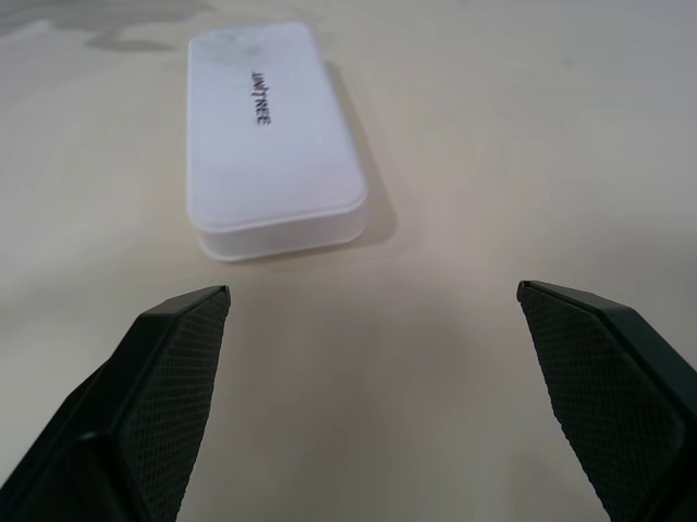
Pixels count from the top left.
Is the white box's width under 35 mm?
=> no
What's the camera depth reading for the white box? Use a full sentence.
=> The distance from the camera to the white box is 163 mm.
